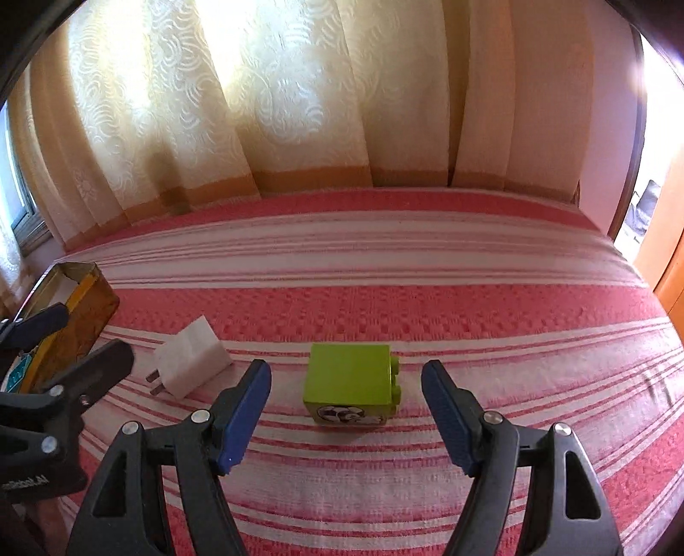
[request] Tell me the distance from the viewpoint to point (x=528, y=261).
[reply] Approx. 20.6 centimeters
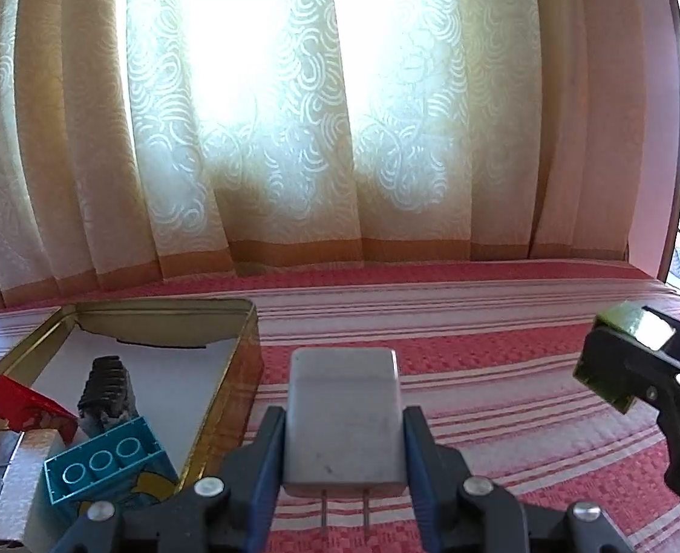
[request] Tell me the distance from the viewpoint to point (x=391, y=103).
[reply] Approx. 39.9 centimeters
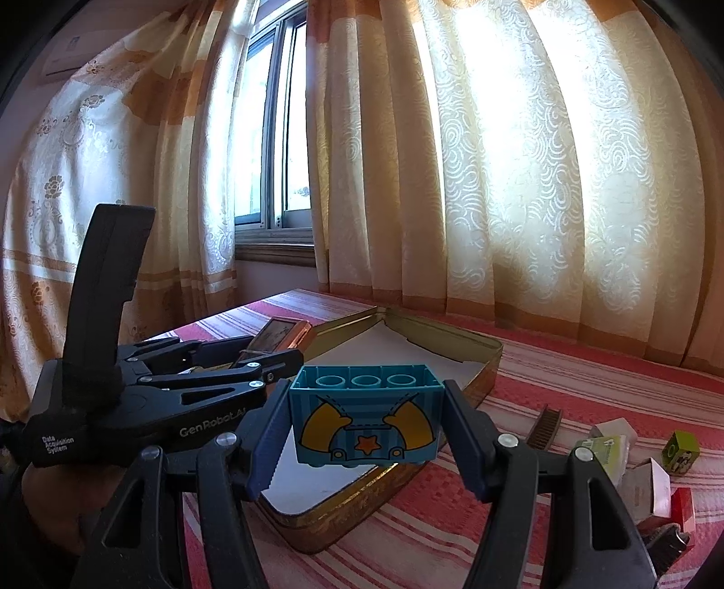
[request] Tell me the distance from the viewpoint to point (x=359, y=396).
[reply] Approx. 10.1 centimeters
